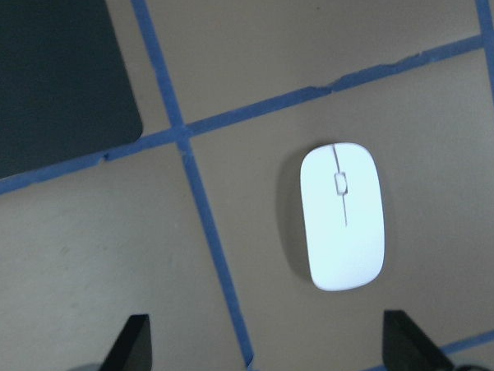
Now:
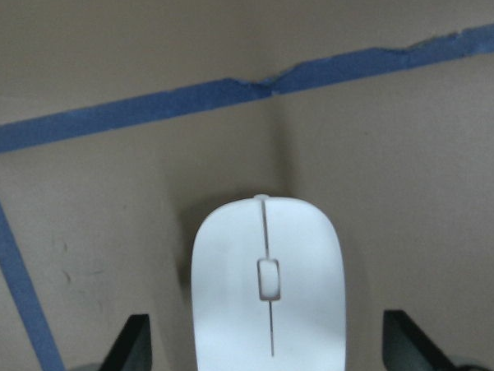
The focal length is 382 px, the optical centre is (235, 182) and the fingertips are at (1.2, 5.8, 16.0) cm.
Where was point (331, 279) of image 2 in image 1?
[372, 181]
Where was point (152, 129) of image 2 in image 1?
[273, 115]
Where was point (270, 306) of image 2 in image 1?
[342, 198]
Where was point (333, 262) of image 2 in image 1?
[372, 172]
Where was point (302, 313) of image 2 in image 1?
[359, 200]
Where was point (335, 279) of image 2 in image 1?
[374, 181]
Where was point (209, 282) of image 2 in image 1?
[309, 187]
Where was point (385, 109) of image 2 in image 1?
[388, 95]
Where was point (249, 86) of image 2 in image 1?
[320, 89]
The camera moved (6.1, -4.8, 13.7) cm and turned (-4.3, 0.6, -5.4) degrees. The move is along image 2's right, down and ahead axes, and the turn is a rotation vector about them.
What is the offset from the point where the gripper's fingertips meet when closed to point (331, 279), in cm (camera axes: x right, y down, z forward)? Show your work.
Same point in image 1: (372, 181)
Lens distortion: small
With the camera's turn undone = (372, 181) rotated by (4.3, -0.6, 5.4) degrees = (369, 165)
Shift in y = 165 - 279 = -114 px
Pixels from centre = 165 - 182 = -17 px
Depth = (focal length * move down - pixels from centre * move ahead) / shift = (382 * (-4.8) - (-17) * 13.7) / (-114) = (-1833.6 - (-232.9)) / (-114) = -1600.7 / (-114) = 14.0 cm
Right of the camera = (x - centre x) * depth / focal length = (331 - 235) * 14.0 / 382 = 3.5 cm
Down from the camera = (y - centre y) * depth / focal length = (279 - 182) * 14.0 / 382 = 3.6 cm
Offset = (right, down, depth) - fingertips = (3.5, 3.6, 14.0) - (1.2, 5.8, 16.0) = (2.3, -2.2, -2.0) cm
If I closed now, would that point be between the fingertips? no
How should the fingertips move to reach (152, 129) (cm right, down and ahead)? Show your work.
Same point in image 1: (273, 115)
Lens distortion: small
With the camera's turn undone = (273, 115) rotated by (4.3, -0.6, 5.4) degrees = (277, 89)
Shift in x = 277 - 152 = 125 px
Pixels from centre = 277 - 235 = 42 px
Depth = (focal length * move right - pixels from centre * move ahead) / shift = (382 * 6.1 - 42 * 13.7) / 125 = (2330.2 - 575.4) / 125 = 1754.8 / 125 = 14.0 cm
Right of the camera = (x - centre x) * depth / focal length = (152 - 235) * 14.0 / 382 = -3.0 cm
Down from the camera = (y - centre y) * depth / focal length = (129 - 182) * 14.0 / 382 = -1.9 cm
Offset = (right, down, depth) - fingertips = (-3.0, -1.9, 14.0) - (1.2, 5.8, 16.0) = (-4.2, -7.7, -2.0) cm
If I closed now, would that point be between the fingertips? no
